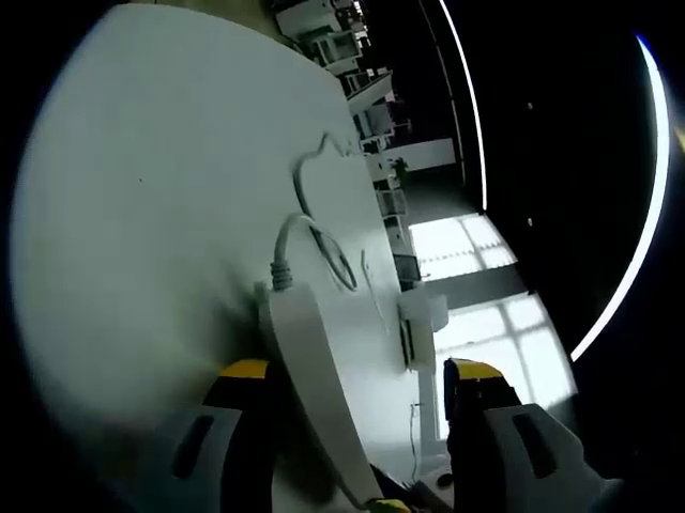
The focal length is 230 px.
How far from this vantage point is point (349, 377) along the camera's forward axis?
0.270 meters

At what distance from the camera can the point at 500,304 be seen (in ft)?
8.865

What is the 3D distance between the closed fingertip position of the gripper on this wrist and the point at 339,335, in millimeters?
158

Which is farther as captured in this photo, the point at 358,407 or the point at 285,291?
the point at 358,407

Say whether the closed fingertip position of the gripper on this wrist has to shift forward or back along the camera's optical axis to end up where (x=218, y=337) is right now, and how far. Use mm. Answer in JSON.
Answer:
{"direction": "back", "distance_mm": 25}

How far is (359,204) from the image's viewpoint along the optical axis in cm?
56.0

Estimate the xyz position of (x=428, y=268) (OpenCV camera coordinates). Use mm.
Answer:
(1181, 204, 3651)

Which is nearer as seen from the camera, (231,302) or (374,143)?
(231,302)

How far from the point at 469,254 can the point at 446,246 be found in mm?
474

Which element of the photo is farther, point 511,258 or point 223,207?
point 511,258

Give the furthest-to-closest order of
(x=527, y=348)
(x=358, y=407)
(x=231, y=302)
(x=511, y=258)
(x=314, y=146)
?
(x=511, y=258)
(x=527, y=348)
(x=314, y=146)
(x=358, y=407)
(x=231, y=302)

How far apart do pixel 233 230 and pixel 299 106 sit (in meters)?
0.241

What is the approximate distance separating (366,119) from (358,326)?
2820 mm

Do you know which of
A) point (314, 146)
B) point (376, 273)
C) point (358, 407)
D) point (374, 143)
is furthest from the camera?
point (374, 143)

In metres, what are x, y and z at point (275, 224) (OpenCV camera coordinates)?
(-0.070, -0.027, 0.180)

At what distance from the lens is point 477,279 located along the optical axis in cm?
310.1

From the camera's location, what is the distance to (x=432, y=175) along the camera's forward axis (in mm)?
5417

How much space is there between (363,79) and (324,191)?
16.488 feet

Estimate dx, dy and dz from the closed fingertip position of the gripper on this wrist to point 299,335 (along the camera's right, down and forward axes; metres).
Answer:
(-0.027, -0.011, -0.019)

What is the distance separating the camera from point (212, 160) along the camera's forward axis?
111 millimetres

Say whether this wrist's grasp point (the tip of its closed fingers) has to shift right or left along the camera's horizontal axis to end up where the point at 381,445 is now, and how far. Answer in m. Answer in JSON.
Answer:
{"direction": "right", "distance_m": 0.050}

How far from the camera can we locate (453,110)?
3990mm

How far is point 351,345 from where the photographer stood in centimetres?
30.7

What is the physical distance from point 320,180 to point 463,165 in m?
5.616

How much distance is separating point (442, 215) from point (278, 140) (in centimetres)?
479.5

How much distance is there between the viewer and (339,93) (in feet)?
2.089

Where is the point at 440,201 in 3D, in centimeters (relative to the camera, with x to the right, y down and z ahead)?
(192.8, -129.8, 493.4)
